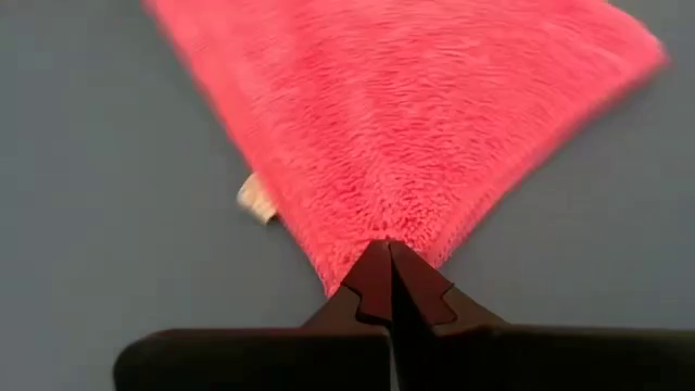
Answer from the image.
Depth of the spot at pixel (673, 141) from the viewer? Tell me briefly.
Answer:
The spot at pixel (673, 141) sits 5.3 inches from the camera.
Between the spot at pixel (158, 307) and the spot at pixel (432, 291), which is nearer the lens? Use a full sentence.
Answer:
Comparing the spot at pixel (432, 291) with the spot at pixel (158, 307), the nearer to the camera is the spot at pixel (432, 291).
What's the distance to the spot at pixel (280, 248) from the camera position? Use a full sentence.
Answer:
In camera coordinates, the spot at pixel (280, 248) has a depth of 5.5 inches.
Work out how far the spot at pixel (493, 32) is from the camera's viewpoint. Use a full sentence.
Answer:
In this image, the depth of the spot at pixel (493, 32) is roughly 5.9 inches.
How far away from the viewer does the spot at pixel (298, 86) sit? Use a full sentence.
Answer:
Along the camera's viewing axis, the spot at pixel (298, 86) is 5.9 inches out.
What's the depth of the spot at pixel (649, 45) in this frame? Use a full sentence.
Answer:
Seen from the camera, the spot at pixel (649, 45) lies at a depth of 5.7 inches.
